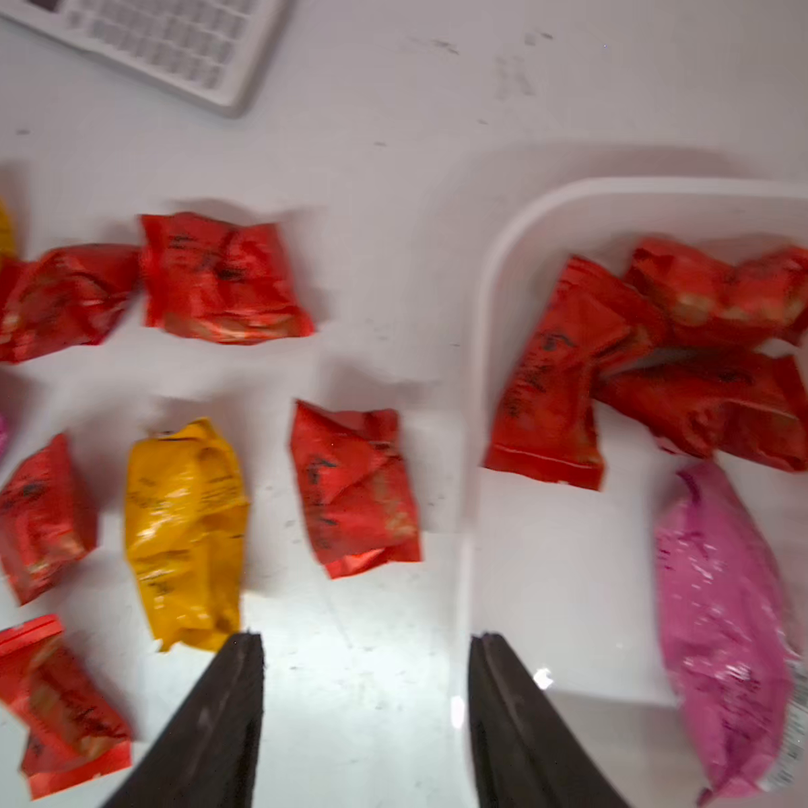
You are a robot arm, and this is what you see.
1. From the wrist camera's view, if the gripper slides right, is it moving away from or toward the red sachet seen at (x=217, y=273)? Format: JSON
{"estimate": "away from"}
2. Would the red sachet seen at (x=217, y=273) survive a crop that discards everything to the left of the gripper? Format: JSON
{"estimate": "no"}
